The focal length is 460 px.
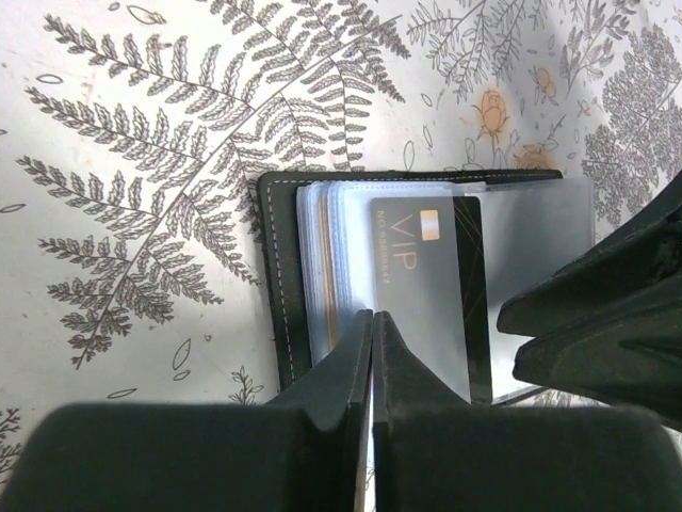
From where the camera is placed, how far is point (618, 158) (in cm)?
25.5

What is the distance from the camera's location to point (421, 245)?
162 mm

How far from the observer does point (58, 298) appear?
0.123 metres

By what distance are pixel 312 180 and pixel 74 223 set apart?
0.068 m

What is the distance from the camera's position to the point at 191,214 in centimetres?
14.0

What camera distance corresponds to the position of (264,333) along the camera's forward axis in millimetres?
149

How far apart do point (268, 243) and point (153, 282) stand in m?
0.034

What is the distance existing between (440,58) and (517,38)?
0.054m

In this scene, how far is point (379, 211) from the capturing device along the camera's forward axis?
0.153 meters

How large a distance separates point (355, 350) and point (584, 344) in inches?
3.27

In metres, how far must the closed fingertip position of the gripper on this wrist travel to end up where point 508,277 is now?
0.073

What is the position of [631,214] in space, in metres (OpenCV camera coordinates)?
(0.175, -0.025, 0.260)

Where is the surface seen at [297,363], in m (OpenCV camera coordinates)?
(-0.013, 0.034, 0.148)

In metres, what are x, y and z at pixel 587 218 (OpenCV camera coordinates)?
(0.124, -0.019, 0.220)

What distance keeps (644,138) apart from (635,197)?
0.134 ft

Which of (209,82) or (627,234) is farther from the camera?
(627,234)

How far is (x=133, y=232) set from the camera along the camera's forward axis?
13.2 cm

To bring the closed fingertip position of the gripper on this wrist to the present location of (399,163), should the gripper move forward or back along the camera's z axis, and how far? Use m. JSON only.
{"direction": "forward", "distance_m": 0.028}

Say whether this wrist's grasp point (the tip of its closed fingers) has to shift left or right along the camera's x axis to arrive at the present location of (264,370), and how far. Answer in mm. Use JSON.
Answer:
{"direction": "left", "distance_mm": 35}

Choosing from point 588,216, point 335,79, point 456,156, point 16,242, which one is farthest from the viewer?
point 588,216

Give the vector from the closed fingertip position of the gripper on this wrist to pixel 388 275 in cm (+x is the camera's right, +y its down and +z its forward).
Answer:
(0.5, -1.4, 0.6)

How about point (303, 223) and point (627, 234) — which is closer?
point (303, 223)

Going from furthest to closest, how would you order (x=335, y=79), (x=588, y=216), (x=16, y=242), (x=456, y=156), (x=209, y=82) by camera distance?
(x=588, y=216) → (x=456, y=156) → (x=335, y=79) → (x=209, y=82) → (x=16, y=242)

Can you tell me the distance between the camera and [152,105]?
0.135 meters

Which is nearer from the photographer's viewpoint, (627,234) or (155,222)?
(155,222)

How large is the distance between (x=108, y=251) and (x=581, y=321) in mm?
144

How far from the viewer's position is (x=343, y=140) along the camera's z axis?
6.51 inches
